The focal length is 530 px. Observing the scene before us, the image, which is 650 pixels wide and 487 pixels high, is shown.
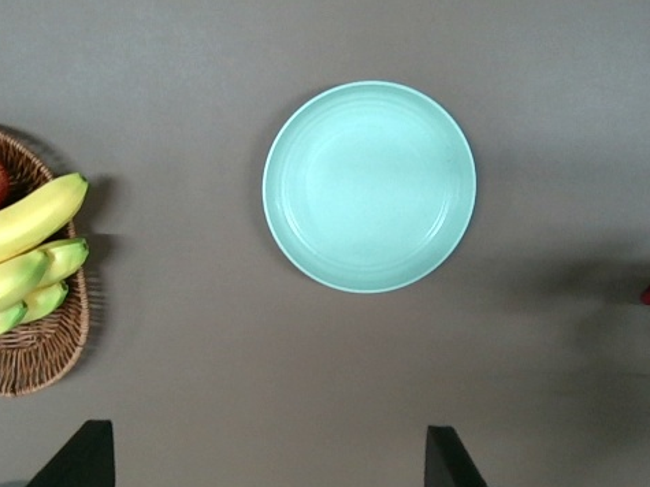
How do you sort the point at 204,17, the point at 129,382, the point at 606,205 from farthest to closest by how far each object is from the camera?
the point at 129,382 → the point at 606,205 → the point at 204,17

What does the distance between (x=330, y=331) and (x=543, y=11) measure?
36.4cm

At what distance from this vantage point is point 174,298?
0.546 m

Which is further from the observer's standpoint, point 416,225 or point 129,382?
point 129,382

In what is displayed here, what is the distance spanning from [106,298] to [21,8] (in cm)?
28.6

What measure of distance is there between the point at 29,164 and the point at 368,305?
13.97 inches

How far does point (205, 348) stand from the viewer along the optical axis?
560mm

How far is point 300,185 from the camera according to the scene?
0.512 metres

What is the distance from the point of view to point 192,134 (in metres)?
0.506

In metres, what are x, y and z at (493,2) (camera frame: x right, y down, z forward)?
(0.150, -0.216, 0.483)

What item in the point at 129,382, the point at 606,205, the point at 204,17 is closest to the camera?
the point at 204,17

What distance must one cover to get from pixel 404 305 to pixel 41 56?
42.6 centimetres

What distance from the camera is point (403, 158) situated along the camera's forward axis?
50.8 centimetres

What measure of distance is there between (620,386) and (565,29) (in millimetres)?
372

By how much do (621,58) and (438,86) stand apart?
168 mm

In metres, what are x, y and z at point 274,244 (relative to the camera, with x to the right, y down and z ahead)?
(-0.051, 0.001, 0.533)

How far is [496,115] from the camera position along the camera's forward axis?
1.662ft

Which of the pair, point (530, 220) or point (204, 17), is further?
point (530, 220)

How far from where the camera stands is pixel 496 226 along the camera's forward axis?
532 mm

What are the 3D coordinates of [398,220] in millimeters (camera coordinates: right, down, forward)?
(72, -22, 522)

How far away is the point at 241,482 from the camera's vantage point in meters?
0.602

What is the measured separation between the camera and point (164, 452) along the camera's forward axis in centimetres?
59.2

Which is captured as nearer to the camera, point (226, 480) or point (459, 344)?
point (459, 344)
